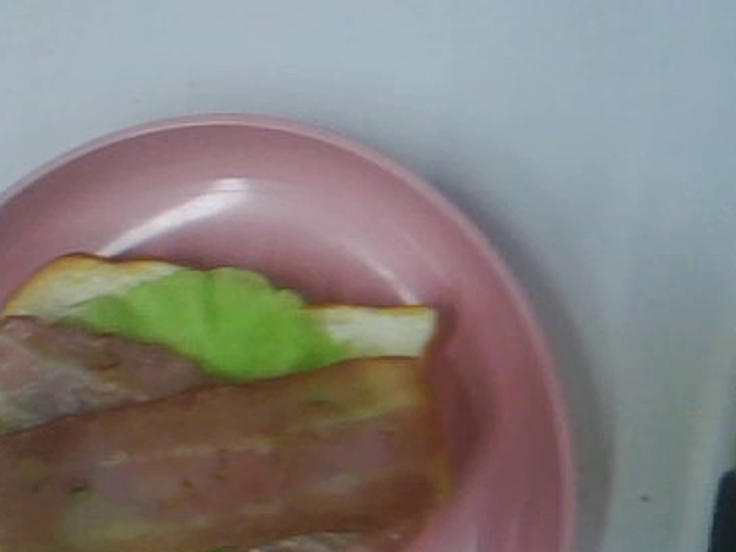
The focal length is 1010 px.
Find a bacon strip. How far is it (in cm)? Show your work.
Location: (213, 468)
Opposite edges: (204, 387), (227, 548)
Size in pixels = sqrt((227 - 204)^2 + (548 - 387)^2) = 163 px
Real size ≈ 4.3 cm
Depth = focal length * real size / size in pixels = 1010 * 4.3 / 163 = 26.6 cm
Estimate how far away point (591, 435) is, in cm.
28.4
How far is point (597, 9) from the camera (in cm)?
30.0
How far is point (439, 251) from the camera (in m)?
0.277
